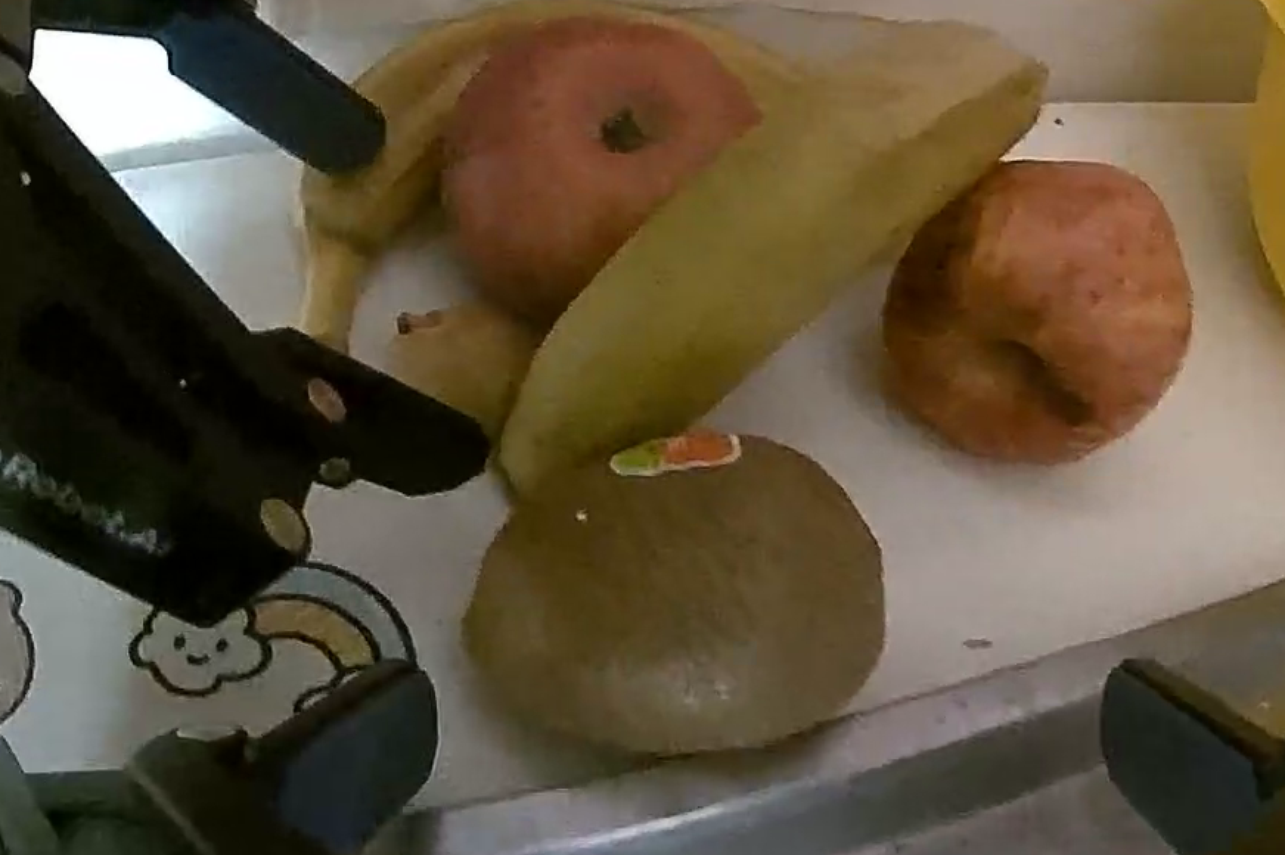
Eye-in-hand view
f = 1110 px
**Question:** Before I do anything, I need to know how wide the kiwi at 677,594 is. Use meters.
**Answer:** 0.044

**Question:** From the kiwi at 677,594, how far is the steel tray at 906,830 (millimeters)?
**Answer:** 64

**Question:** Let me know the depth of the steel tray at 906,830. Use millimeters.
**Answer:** 181

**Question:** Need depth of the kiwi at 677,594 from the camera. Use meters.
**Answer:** 0.158

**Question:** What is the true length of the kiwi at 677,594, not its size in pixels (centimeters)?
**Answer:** 6.7

